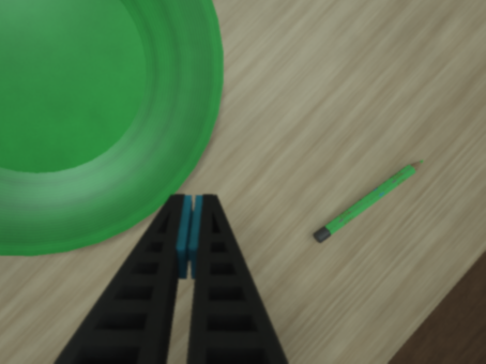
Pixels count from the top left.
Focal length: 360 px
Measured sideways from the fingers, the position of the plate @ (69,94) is 9.1 cm left.
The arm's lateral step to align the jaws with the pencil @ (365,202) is 13.4 cm right.
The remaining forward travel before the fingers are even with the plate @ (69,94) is 12.8 cm.
